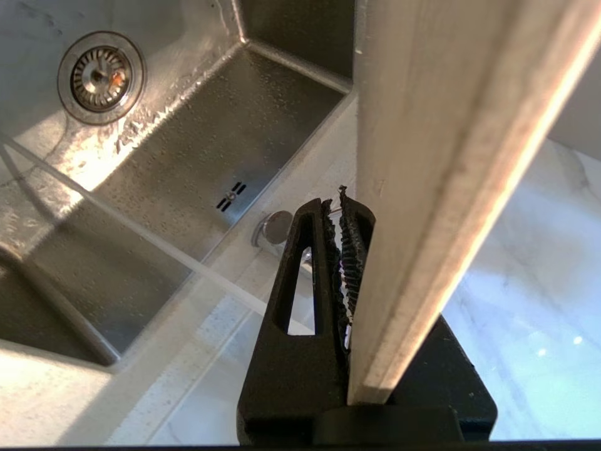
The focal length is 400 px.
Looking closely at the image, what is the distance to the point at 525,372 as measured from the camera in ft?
1.72

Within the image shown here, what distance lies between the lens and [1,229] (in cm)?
48.2

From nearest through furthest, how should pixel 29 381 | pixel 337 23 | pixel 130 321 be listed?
pixel 29 381 < pixel 130 321 < pixel 337 23

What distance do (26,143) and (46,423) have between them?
30.5cm

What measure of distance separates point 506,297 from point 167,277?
18.38 inches

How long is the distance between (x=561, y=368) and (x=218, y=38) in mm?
674

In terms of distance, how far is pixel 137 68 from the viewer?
531 millimetres

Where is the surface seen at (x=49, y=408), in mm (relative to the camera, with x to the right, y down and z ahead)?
(-239, 175, 378)

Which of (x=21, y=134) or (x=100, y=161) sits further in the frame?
(x=100, y=161)

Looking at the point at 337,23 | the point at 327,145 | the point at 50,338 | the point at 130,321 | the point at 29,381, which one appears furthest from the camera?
the point at 327,145

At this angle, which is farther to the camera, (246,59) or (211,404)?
(246,59)

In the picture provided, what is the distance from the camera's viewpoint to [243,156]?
579 millimetres

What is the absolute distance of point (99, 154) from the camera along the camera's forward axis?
54.5 centimetres

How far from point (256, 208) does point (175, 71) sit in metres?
0.24

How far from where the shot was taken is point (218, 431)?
0.52 m

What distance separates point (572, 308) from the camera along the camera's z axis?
1.829 ft

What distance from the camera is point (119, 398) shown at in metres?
0.48

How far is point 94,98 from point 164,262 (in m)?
0.22

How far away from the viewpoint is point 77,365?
0.39m

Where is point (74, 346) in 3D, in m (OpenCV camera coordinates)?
(-0.247, 0.132, 0.436)

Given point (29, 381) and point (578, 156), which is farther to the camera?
point (578, 156)

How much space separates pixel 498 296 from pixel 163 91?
1.853ft

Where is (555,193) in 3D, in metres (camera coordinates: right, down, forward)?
(0.406, -0.050, 0.638)
